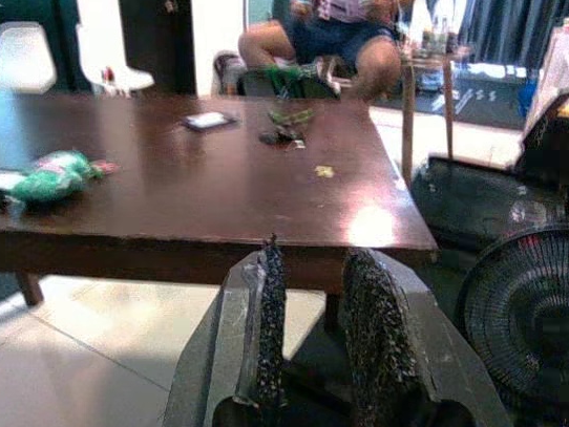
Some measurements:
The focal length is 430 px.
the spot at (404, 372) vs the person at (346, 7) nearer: The spot at (404, 372)
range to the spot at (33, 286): 1279 mm
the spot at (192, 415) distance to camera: 65 mm
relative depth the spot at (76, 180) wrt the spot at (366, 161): -131 mm
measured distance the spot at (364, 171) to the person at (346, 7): 1135 mm
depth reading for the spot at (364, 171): 596 mm
